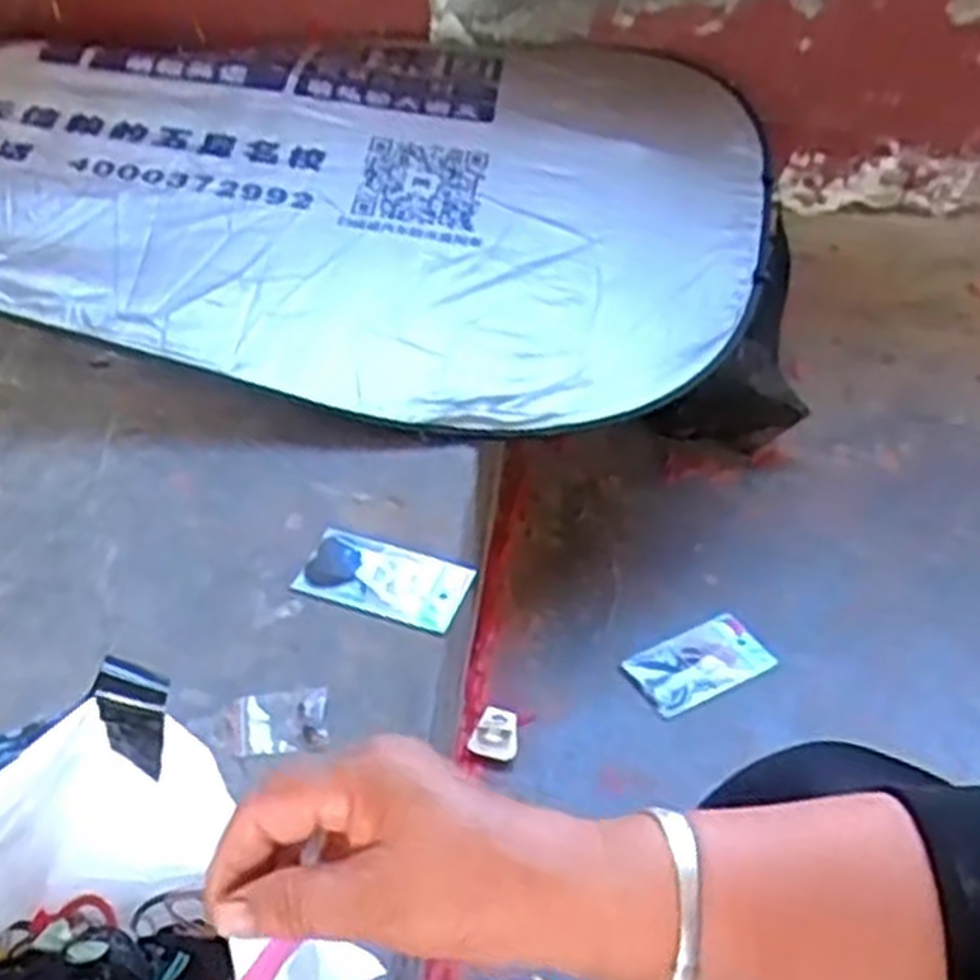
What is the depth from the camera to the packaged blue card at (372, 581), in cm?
89.3
